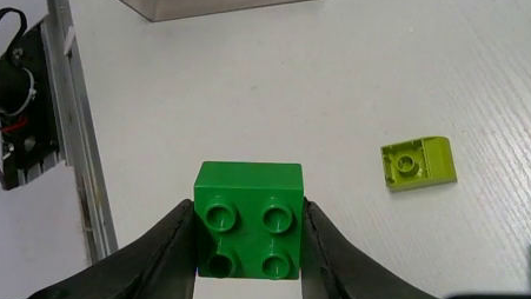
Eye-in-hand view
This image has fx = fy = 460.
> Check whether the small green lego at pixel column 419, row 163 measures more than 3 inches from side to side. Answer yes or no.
no
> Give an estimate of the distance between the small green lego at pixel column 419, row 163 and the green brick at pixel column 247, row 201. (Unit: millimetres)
237 millimetres
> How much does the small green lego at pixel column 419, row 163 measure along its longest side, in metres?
0.048 metres
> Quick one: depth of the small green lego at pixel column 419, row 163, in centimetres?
33.7 centimetres
